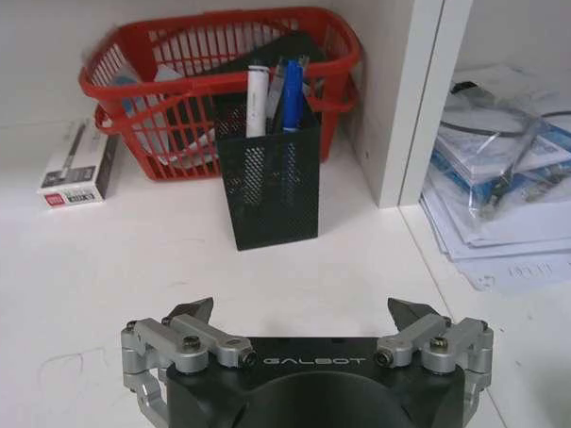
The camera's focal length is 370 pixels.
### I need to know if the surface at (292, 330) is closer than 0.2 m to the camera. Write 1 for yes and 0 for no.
0

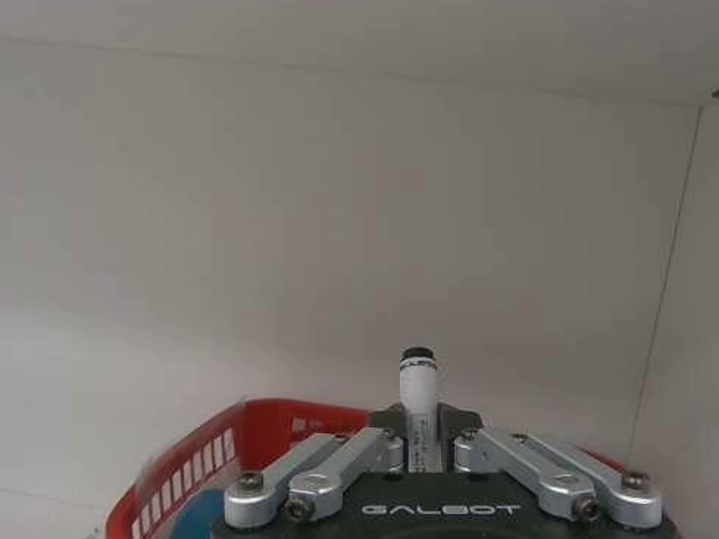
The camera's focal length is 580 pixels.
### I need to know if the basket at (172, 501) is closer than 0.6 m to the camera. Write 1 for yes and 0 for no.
1

